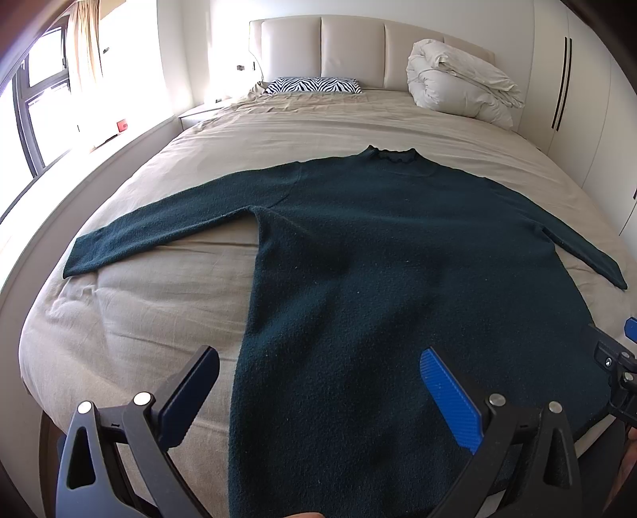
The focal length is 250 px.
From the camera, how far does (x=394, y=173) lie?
0.39 meters

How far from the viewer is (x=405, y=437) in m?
0.14

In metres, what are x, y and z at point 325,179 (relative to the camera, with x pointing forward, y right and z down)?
(0.358, 0.012, -0.146)

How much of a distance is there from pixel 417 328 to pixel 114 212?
1.828 ft

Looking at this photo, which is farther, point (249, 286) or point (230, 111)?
point (230, 111)

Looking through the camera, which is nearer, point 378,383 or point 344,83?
point 378,383

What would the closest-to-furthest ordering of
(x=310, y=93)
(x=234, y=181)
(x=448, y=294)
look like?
(x=448, y=294), (x=234, y=181), (x=310, y=93)

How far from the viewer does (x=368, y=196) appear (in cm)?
32.9

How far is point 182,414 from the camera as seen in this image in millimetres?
67

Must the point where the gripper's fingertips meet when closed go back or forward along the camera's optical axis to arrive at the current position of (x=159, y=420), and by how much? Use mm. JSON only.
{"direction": "back", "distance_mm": 75}

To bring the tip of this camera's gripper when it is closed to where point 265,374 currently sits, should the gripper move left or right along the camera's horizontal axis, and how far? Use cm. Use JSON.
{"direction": "left", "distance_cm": 3.9}

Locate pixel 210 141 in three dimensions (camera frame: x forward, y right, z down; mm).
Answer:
(560, -300, -370)

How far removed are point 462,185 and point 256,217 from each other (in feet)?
1.24

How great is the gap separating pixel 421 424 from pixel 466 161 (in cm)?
61.0

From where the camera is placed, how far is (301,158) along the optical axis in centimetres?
43.3

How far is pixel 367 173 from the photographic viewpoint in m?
0.38

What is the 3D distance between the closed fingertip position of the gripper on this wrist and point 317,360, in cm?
5.6

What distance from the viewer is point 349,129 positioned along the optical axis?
58.9 cm

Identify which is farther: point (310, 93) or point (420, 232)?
point (310, 93)

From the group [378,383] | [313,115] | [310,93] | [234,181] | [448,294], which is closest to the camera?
[378,383]

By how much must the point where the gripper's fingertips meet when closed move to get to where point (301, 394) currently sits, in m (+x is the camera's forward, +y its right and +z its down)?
(0.030, -0.012, 0.052)

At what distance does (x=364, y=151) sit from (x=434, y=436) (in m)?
0.47

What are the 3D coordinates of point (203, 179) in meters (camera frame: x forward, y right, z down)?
(0.392, -0.213, -0.176)

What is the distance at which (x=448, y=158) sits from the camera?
48.8 centimetres

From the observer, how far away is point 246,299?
0.22 meters

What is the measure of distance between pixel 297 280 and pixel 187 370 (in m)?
0.15

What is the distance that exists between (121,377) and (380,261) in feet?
0.92
